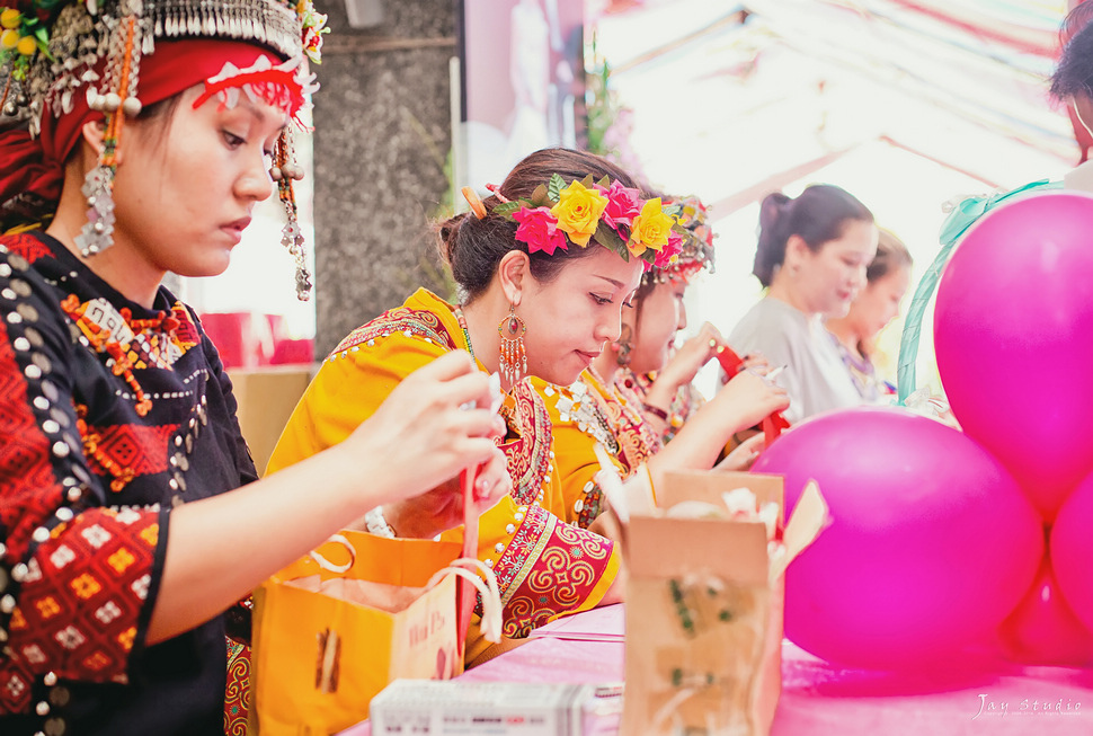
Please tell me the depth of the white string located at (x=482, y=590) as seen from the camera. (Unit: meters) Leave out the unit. 1.26
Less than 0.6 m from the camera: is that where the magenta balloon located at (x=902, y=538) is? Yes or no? No.
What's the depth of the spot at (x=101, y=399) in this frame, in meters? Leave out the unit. 1.25
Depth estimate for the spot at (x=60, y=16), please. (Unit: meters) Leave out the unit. 1.30
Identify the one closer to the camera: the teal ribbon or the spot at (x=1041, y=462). spot at (x=1041, y=462)
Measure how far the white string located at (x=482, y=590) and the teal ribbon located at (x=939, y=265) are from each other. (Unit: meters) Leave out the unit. 0.62
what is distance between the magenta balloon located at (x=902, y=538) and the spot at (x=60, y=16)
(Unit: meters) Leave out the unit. 0.85
